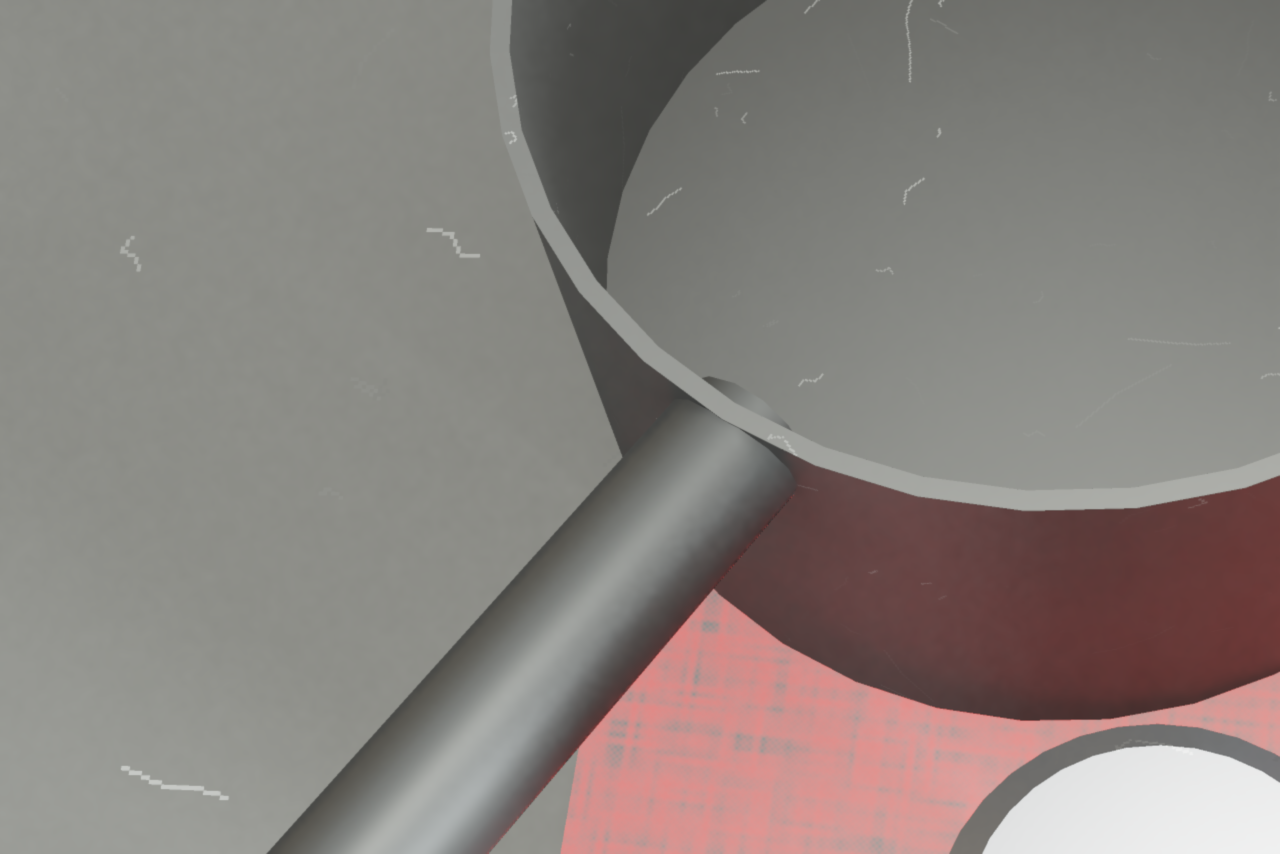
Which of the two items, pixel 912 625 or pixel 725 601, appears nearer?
pixel 912 625

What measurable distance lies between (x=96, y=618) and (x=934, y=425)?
15.2 cm

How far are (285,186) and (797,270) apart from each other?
3.98 inches

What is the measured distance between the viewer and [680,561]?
37.0 cm

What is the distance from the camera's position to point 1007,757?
45.2cm

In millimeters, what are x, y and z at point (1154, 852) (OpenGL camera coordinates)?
(58, -48, -306)

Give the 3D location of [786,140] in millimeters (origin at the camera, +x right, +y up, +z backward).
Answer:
(27, 53, -502)

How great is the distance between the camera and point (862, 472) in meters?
0.373

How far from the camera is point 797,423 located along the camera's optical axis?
47.8cm

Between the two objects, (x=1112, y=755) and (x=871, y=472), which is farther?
(x=871, y=472)

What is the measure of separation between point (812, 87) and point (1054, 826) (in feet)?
0.742

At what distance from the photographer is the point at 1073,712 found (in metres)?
0.449

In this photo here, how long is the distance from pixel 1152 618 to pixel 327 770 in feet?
0.478

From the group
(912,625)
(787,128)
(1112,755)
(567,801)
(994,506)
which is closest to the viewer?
(1112,755)

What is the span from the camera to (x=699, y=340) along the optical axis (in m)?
0.487

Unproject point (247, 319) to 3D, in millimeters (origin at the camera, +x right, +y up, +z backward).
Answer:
(-73, 20, -505)

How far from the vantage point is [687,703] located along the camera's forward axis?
462 millimetres

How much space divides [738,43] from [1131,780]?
9.25 inches

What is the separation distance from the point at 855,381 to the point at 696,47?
0.244 feet

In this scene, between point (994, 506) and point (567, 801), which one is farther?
point (567, 801)

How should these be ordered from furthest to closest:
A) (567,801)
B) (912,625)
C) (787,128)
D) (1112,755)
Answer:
(787,128) > (567,801) > (912,625) > (1112,755)

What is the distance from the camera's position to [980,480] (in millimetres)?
469

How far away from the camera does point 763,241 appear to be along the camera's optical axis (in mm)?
494
